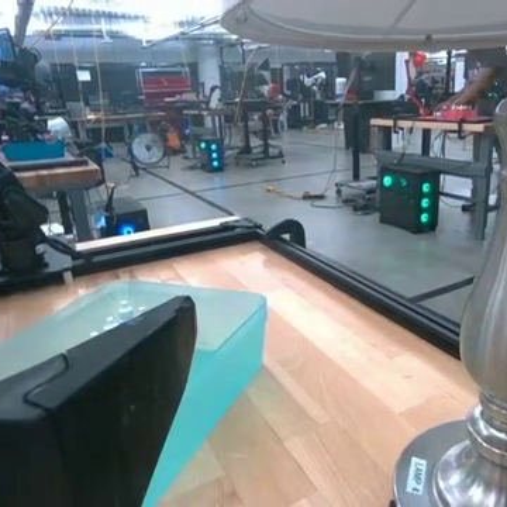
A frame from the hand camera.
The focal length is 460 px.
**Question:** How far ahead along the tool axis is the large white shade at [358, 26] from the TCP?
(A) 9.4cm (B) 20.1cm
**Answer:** B

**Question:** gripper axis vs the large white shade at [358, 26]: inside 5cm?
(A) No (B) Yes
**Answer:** A

